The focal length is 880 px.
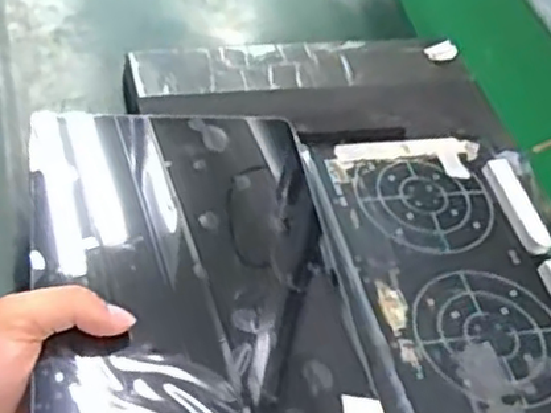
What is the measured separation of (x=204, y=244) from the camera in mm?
491

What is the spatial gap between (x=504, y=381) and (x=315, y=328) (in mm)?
129

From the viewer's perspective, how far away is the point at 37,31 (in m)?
0.66

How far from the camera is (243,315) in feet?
1.52

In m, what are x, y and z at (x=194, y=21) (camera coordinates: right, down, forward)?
(-0.065, -0.150, 0.713)

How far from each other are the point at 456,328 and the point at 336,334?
0.11m

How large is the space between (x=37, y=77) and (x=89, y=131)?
12.3 centimetres

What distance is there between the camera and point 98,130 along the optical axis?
52.8 centimetres

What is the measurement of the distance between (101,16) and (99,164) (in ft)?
0.69

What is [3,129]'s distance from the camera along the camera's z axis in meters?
0.59

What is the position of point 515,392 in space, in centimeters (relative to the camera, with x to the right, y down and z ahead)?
(12.9, 10.2, 52.3)

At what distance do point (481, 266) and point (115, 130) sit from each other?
24.0 centimetres

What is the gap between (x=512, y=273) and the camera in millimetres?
577

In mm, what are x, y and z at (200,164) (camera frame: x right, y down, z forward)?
(-46, -25, 533)

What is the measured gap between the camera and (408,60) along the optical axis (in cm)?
69.3

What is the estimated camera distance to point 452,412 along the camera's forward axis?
0.51 metres

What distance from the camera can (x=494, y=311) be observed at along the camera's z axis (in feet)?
1.82
